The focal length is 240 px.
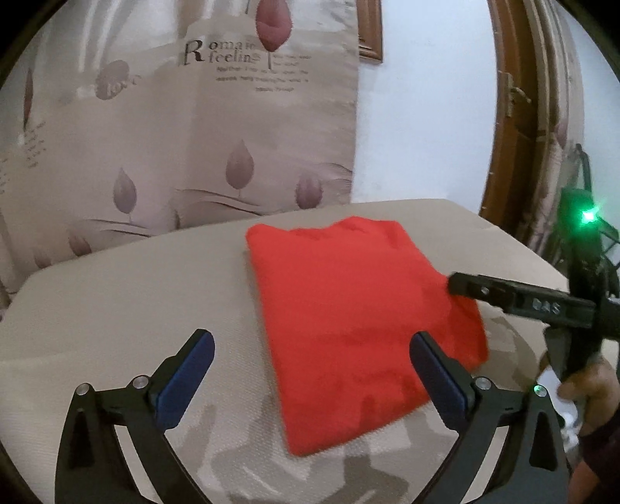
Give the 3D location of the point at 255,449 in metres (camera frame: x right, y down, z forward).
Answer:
(-0.037, 0.123, 0.117)

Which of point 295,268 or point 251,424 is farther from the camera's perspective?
point 295,268

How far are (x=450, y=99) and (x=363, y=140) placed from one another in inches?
11.93

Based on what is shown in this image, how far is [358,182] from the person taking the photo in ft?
1.588

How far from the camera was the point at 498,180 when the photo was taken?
24.76 inches

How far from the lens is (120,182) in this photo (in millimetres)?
313

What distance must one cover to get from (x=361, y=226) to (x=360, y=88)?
305mm

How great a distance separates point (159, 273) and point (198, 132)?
0.717 feet

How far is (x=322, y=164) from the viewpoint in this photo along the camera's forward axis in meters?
0.434

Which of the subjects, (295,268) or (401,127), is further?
(401,127)

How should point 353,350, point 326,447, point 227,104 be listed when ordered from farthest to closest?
point 227,104
point 353,350
point 326,447

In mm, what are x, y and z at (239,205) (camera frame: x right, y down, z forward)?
(-132, -104, 415)

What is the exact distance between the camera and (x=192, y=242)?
35.2cm

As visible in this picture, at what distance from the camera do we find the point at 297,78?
0.324m

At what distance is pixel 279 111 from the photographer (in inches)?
13.40

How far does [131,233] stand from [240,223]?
23.1 centimetres

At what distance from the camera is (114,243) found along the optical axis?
35.6 cm

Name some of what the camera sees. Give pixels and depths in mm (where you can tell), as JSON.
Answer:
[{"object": "white wall", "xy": [422, 116], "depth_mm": 438}, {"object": "leaf-print curtain", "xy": [174, 147], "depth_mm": 308}, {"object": "beige woven tabletop", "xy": [135, 310], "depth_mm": 218}, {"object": "red garment", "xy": [348, 310]}]
